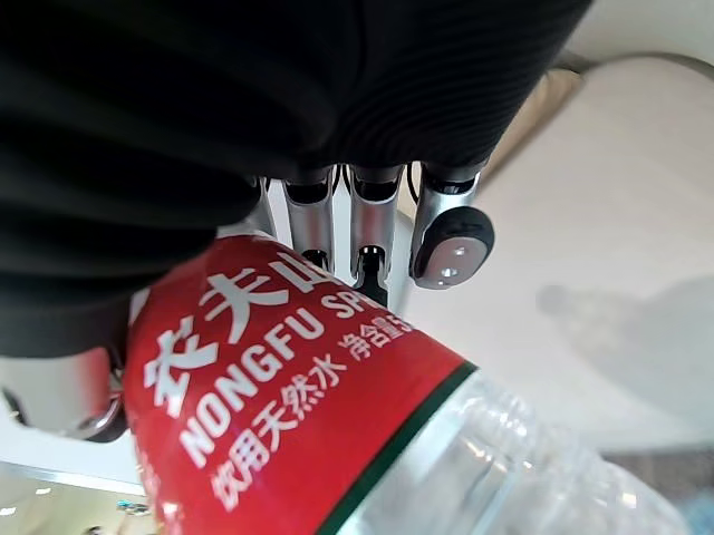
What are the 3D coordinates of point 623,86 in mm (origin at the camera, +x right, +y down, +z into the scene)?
(280, -198, 339)

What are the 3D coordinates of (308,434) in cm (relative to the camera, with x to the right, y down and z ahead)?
(-0.7, 2.7, 6.1)

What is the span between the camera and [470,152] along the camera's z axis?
0.077 meters

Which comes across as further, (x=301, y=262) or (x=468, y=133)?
(x=301, y=262)

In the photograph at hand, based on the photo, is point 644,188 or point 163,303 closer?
point 163,303

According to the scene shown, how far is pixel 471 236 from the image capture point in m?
0.111

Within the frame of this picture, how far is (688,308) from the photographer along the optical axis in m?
0.253

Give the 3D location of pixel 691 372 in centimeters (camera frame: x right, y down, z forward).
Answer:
(27.1, 7.2, 26.2)

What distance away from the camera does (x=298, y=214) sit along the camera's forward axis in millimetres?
122

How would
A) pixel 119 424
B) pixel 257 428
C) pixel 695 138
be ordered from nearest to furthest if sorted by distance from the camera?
pixel 257 428
pixel 119 424
pixel 695 138

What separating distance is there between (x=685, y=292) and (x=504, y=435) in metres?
0.295

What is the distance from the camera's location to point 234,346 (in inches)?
2.77

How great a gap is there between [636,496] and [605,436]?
33.4 cm

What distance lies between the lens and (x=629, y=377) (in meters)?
0.291

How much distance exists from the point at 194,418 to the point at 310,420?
2.4cm

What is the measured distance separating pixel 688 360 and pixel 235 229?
348mm

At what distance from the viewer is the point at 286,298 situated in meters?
0.078

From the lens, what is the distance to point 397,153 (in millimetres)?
74

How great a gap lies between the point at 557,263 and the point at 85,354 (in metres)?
0.395

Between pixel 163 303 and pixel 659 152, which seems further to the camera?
pixel 659 152

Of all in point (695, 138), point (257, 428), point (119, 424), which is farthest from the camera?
point (695, 138)

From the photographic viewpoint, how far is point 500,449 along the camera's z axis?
0.214ft
